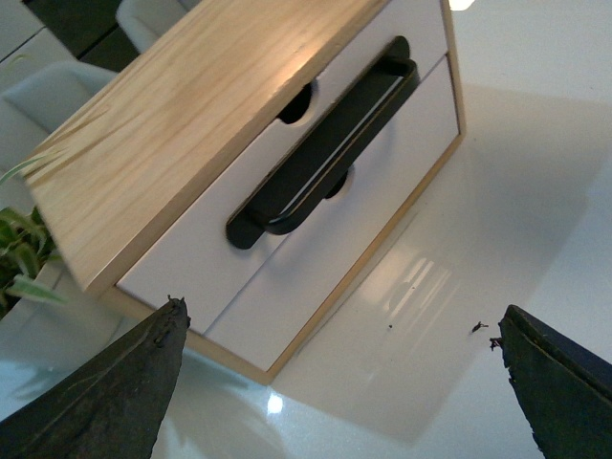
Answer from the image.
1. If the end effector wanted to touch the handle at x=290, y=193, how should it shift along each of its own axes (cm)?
left 1.8 cm, then down 2.9 cm, then forward 14.5 cm
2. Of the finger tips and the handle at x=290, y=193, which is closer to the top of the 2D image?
the handle at x=290, y=193
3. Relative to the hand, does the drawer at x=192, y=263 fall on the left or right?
left
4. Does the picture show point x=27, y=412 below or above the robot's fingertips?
below
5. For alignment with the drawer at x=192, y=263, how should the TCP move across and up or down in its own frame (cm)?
left 7.9 cm, then down 6.4 cm
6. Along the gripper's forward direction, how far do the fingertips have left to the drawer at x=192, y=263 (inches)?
approx. 4.7 in
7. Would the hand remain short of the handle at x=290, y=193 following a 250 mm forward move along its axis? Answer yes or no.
no
